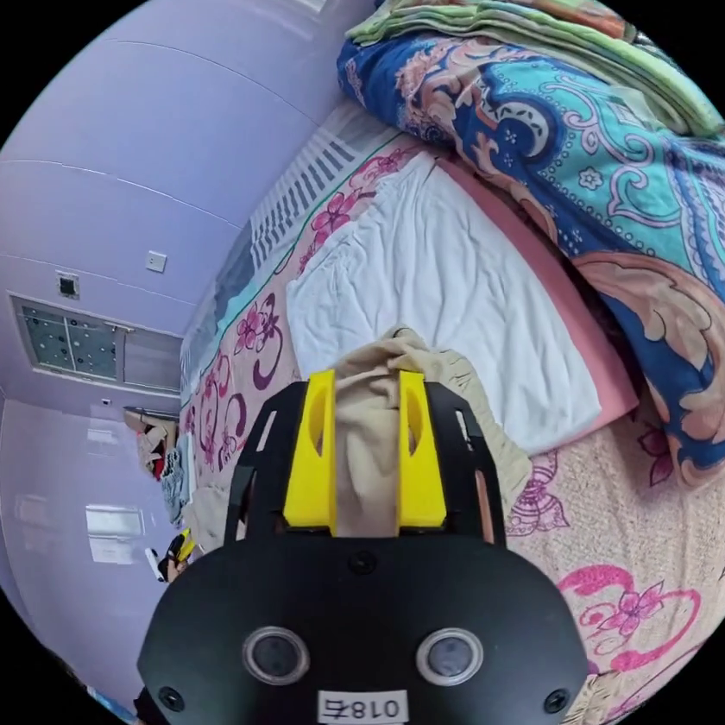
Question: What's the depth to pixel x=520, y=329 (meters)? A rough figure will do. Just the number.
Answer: 0.16

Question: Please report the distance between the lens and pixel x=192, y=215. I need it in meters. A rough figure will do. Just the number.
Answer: 0.75

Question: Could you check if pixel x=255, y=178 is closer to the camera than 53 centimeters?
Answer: No

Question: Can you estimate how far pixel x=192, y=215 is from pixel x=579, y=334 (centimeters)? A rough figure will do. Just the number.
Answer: 119

